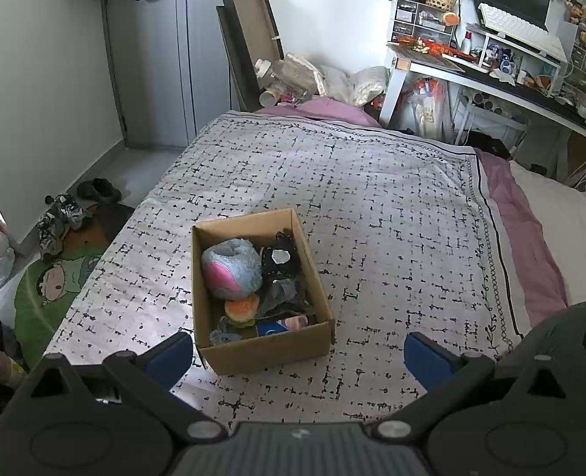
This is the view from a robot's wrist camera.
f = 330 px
Prompt: Checking: how far is the point at (x=493, y=235) from my camera right now? I need it in mm.
Response: 591

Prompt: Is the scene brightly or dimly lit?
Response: Brightly lit

Prompt: Between the cardboard box at (x=266, y=350) and the point at (x=109, y=168), which is nearer the lens?
Response: cardboard box at (x=266, y=350)

Prompt: From where this photo was taken, how far away is the point at (x=189, y=22)? I need it in mm.
Response: 1199

Prompt: Depth estimate for the point at (x=518, y=174), please. I need it in mm.
Response: 782

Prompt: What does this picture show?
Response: An open cardboard box of assorted soft-looking items sits on a bed or table with a patterned white cover in a cluttered room, with dark gripper fingers with blue tips at the bottom edge.

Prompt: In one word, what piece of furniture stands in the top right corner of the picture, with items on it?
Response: Desk

